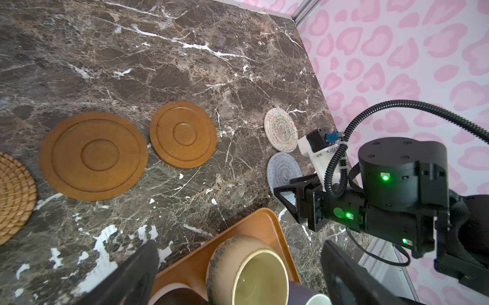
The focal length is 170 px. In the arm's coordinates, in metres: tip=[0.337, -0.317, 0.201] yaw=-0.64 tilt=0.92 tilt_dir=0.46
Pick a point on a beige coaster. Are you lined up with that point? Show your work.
Beige coaster: at (280, 133)
Going straight down, the gripper lands at: (169, 228)
Error right in the picture ≈ 0.224 m
Error up in the picture ≈ 0.184 m
Picture right, in the arm's axes = (cos(yaw), sin(yaw)) = (cos(-0.64), sin(-0.64)) = (0.802, -0.597)
Picture up, in the arm's axes = (-sin(yaw), cos(yaw)) = (0.597, 0.802)
Move = error right × picture right + error up × picture up = 0.224 × (0.802, -0.597) + 0.184 × (0.597, 0.802) = (0.289, 0.014) m
Target = tip + move = (0.337, -0.317) + (0.289, 0.014) = (0.626, -0.303) m
Length of the move = √(0.289² + 0.014²) = 0.289 m
Lined up (within 0.02 m)? 0.289 ≥ 0.02, so no
